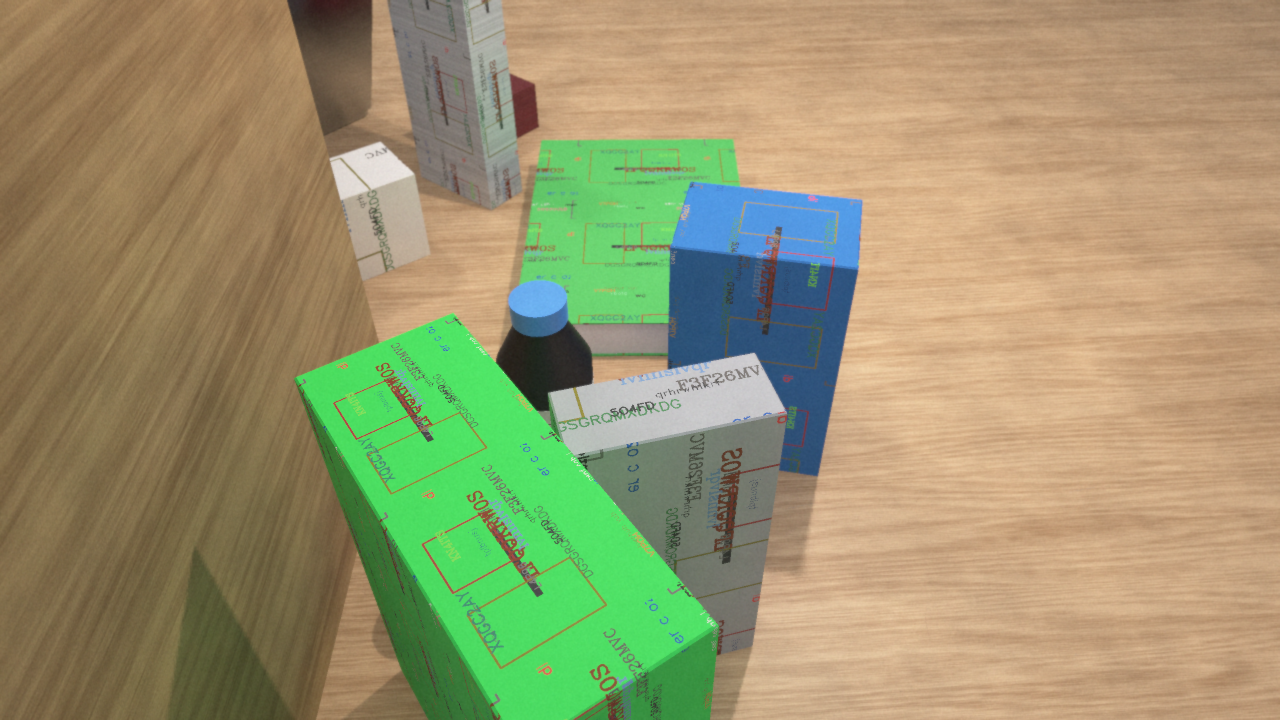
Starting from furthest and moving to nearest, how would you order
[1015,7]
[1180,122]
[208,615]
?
[1015,7] > [1180,122] > [208,615]

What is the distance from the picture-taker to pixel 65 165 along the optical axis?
0.846ft

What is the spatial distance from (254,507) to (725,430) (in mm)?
199

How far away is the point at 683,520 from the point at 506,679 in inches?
6.11

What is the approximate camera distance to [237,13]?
0.375 m

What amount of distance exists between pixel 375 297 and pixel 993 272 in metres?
0.474

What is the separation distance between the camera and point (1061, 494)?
21.68 inches

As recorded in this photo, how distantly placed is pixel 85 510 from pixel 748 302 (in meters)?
0.315

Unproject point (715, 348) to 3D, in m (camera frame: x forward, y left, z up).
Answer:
(0.507, -0.042, 0.006)

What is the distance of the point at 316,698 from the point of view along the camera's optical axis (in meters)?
0.452

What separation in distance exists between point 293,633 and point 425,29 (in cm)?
46.7

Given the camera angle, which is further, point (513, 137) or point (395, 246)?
point (513, 137)

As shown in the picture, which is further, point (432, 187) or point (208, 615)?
point (432, 187)

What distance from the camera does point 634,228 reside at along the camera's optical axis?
2.305ft

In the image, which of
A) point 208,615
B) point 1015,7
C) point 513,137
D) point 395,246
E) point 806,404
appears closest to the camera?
point 208,615

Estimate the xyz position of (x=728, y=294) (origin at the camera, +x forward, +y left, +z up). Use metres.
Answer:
(0.480, -0.046, 0.034)

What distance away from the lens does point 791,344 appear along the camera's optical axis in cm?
49.4

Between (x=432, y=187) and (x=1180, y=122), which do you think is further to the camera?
(x=1180, y=122)

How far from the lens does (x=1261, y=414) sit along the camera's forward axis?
1.961 ft

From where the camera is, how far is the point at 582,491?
28.8cm

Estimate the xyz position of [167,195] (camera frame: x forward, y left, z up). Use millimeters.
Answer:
(315, 162, 57)

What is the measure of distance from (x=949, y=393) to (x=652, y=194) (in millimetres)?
280

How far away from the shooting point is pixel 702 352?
1.678ft
